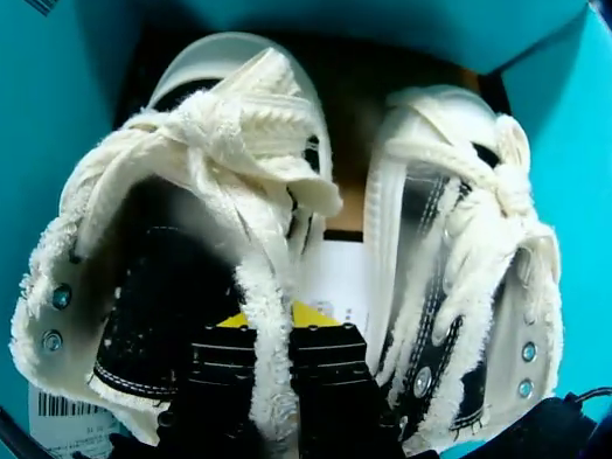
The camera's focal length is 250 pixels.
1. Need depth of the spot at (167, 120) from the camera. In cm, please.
5.5 centimetres.
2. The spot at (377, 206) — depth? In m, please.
0.126 metres.
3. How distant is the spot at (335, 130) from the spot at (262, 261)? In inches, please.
4.0 inches.
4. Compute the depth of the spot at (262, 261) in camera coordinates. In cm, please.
7.5 centimetres.
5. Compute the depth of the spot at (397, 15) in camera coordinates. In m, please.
0.103 metres.
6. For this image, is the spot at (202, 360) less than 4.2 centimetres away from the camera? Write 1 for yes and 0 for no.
0
